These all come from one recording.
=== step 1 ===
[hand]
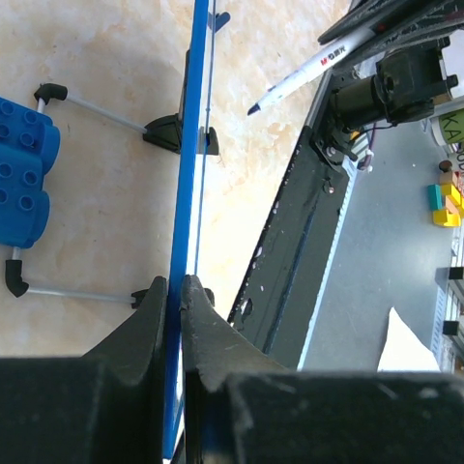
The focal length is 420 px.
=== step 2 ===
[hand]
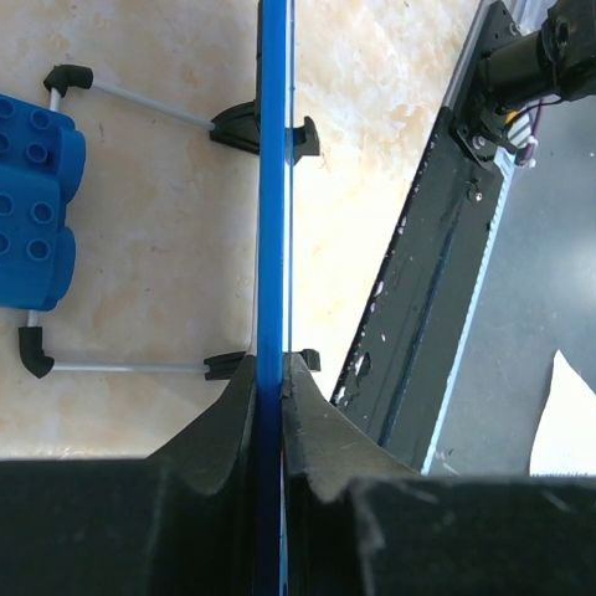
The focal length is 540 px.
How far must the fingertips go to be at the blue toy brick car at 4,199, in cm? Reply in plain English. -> The blue toy brick car at 4,199 is located 14.4 cm from the end effector's fingertips.
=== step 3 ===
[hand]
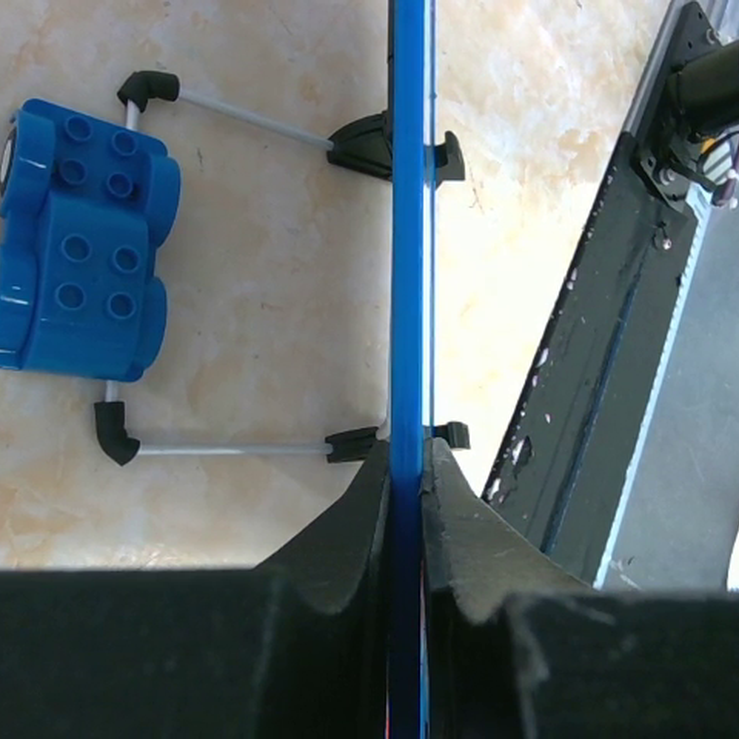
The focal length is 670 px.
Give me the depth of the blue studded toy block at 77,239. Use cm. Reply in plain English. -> The estimated depth of the blue studded toy block at 77,239 from the camera is 21.9 cm.
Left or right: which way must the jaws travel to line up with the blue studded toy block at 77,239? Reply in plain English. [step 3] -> To bring the tool in line with the blue studded toy block at 77,239, nudge it left.
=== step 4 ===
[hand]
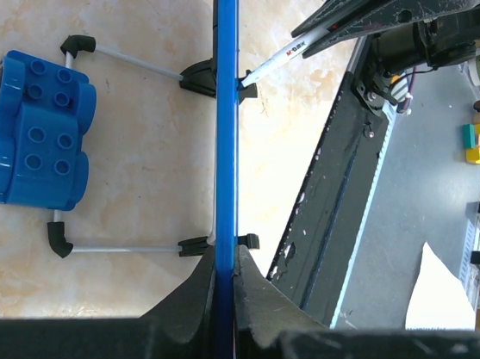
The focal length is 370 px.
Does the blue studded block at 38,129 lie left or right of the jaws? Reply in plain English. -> The side of the gripper that the blue studded block at 38,129 is on is the left.
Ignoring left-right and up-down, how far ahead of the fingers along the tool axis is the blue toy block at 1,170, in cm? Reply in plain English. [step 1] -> The axial distance from the jaws to the blue toy block at 1,170 is 10.6 cm.
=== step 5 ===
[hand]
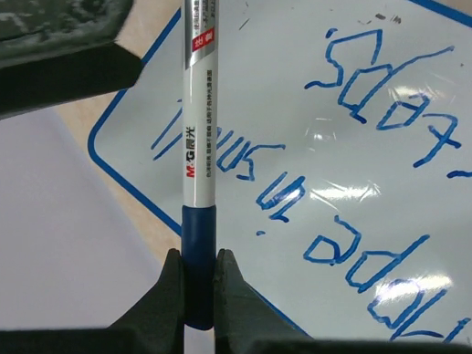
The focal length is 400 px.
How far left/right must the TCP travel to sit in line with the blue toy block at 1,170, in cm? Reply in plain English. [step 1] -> Relative to the jaws, the side-to-side position of the blue toy block at 1,170 is 10.4 cm to the left.
